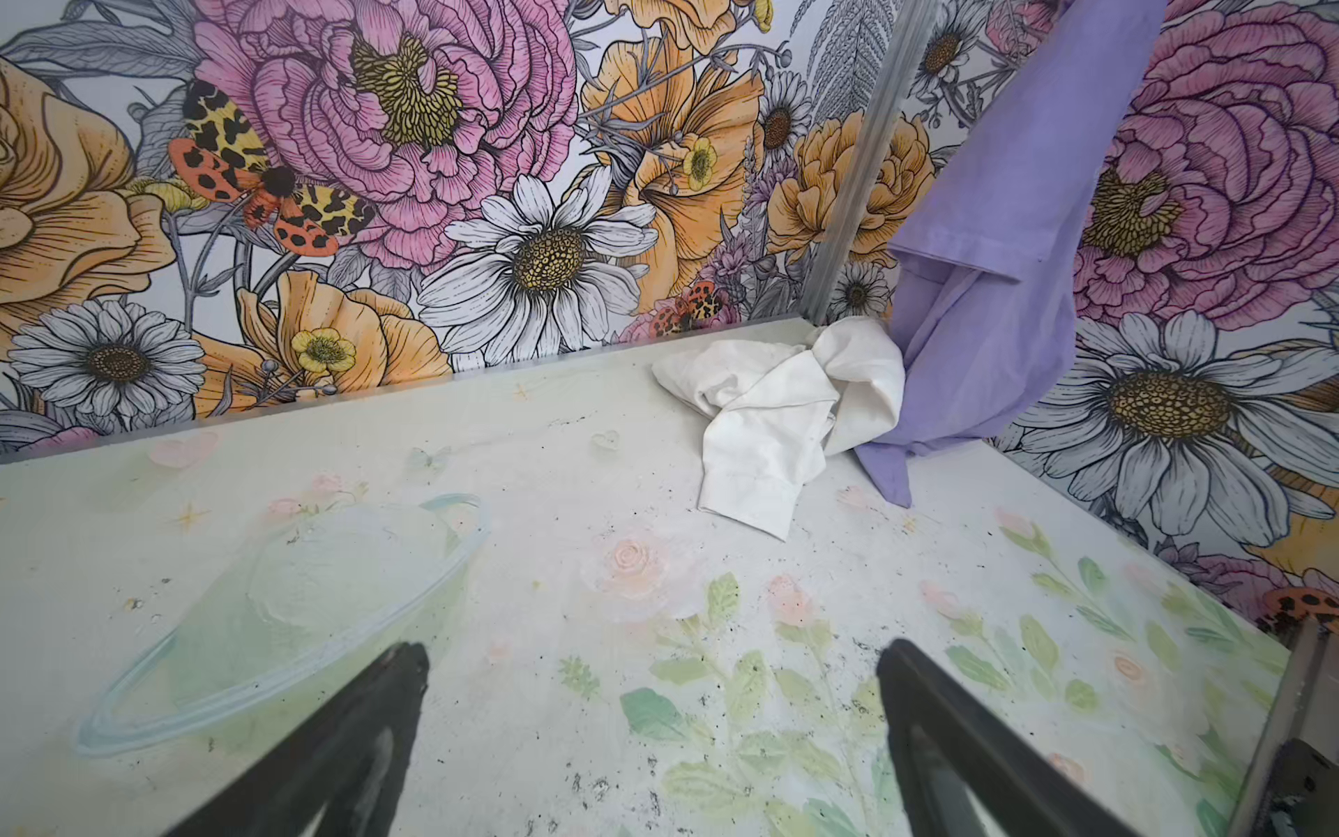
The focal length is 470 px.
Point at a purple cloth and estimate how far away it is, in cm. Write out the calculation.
Pixel: (987, 242)
Opposite edges: (908, 220), (1072, 263)
Size in pixels = √((1072 - 908)² + (263 - 220)²) = 170 px
Real size ≈ 16.0 cm
Depth = focal length × real size / size in pixels = 470 × 16.0 / 170 = 44.2 cm
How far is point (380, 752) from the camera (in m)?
0.080
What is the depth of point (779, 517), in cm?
50.6
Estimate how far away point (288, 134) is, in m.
0.438
